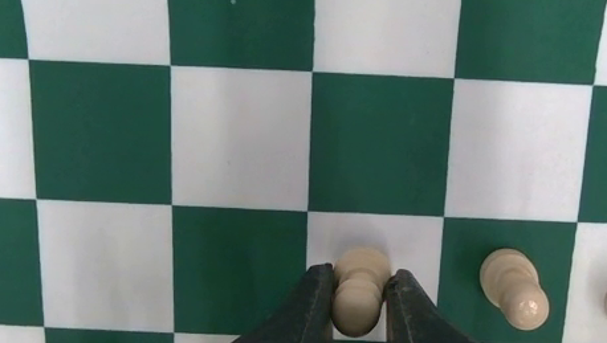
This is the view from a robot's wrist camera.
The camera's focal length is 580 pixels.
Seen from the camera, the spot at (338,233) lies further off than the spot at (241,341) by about six centimetres.
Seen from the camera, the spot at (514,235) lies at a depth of fifteen centimetres.
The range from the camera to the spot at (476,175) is fifteen centimetres.
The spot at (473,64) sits fifteen centimetres from the camera.
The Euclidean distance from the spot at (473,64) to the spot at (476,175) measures three centimetres.
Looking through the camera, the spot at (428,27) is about fifteen centimetres away.
